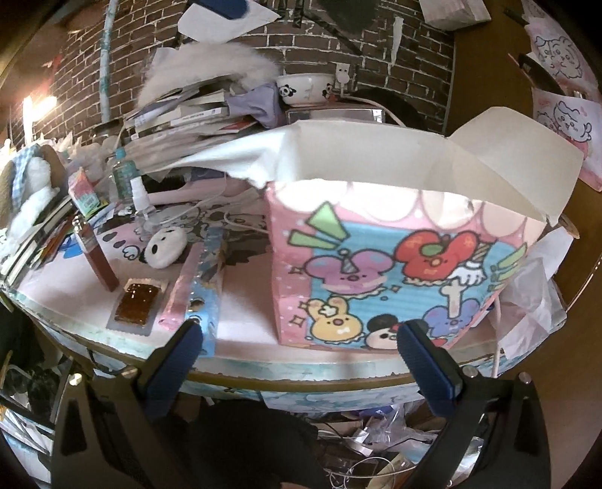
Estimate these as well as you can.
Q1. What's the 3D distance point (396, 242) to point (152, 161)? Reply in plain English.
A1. About 44.0 cm.

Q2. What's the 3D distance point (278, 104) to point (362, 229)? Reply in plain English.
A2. About 39.4 cm.

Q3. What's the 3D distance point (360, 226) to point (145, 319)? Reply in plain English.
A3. About 20.8 cm.

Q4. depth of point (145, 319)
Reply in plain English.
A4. The camera is 17.9 cm from point (145, 319).

